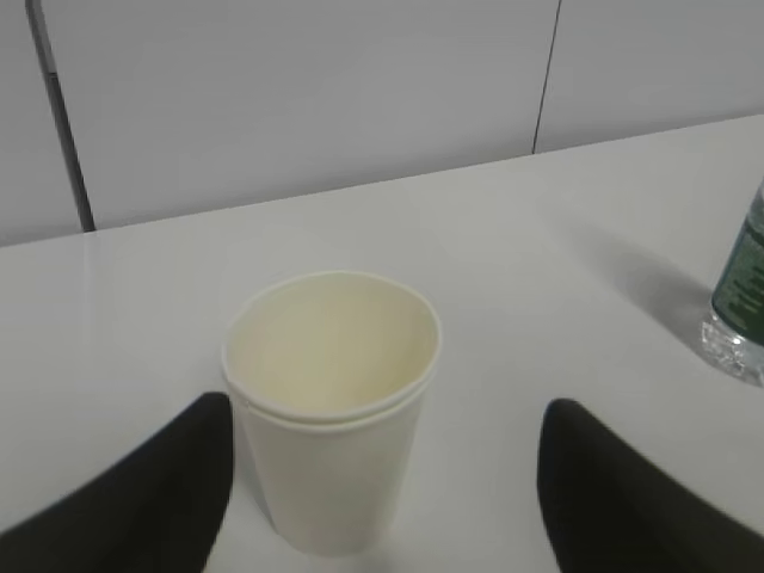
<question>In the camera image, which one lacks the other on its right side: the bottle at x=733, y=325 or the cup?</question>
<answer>the bottle</answer>
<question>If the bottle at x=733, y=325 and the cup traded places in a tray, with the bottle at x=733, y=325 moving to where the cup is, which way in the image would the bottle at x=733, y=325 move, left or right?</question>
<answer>left</answer>
